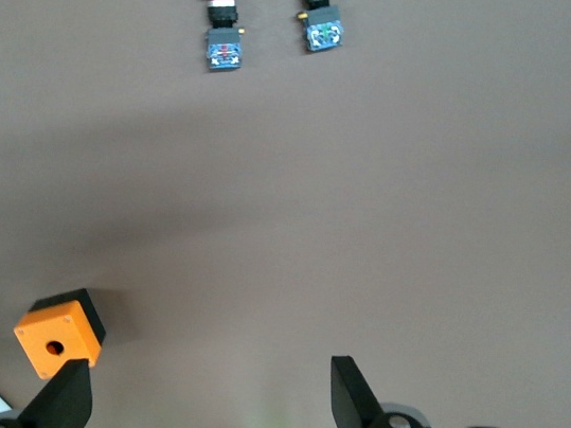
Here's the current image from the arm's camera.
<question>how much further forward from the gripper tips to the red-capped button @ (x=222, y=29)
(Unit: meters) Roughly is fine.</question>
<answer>0.27 m</answer>
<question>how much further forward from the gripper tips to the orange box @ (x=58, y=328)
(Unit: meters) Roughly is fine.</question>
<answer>0.31 m</answer>
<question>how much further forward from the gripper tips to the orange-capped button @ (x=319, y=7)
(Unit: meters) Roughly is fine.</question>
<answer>0.28 m</answer>
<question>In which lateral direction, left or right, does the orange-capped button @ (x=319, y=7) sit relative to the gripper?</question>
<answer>Right</answer>
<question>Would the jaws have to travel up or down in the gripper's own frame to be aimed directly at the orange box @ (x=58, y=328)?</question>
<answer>Down</answer>
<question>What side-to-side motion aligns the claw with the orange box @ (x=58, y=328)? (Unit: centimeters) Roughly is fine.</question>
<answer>Left by 20 cm</answer>
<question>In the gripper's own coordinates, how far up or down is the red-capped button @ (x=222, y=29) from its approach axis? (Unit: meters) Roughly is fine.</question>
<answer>Up by 0.22 m</answer>
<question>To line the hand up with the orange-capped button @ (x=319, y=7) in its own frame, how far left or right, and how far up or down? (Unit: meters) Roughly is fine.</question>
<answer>Right by 0.10 m, up by 0.24 m</answer>
